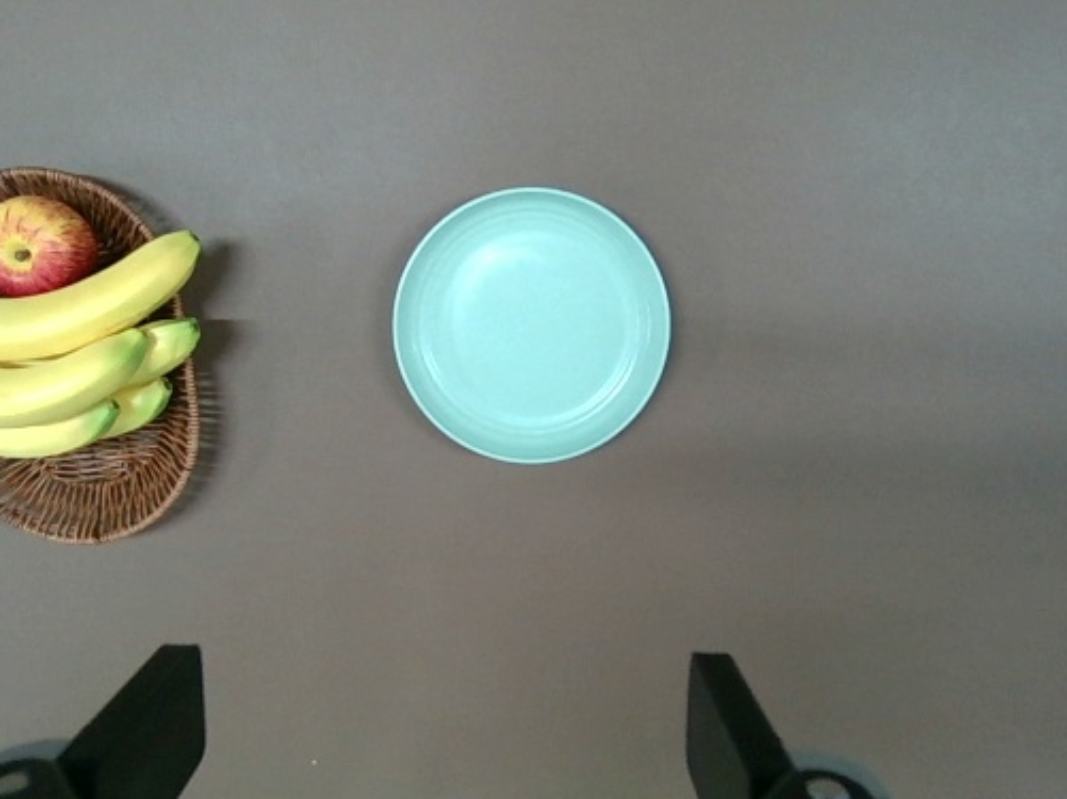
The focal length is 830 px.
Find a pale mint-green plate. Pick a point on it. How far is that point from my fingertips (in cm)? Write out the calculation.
Where the fingertips would meet: pixel (446, 700), depth ≈ 16.4 cm
Pale mint-green plate: pixel (531, 320), depth ≈ 60.6 cm
Forward = object depth − fingertip depth = 60.6 − 16.4 = 44.2 cm
Right of the fingertips ≈ 3.4 cm
Down from the fingertips ≈ -11.2 cm
Straight-line distance = √(forward² + right² + down²) = √(44.2² + 3.4² + (-11.2)²) = 45.7 cm
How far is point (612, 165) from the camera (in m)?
0.591
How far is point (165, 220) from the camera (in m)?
0.610
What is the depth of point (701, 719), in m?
0.142
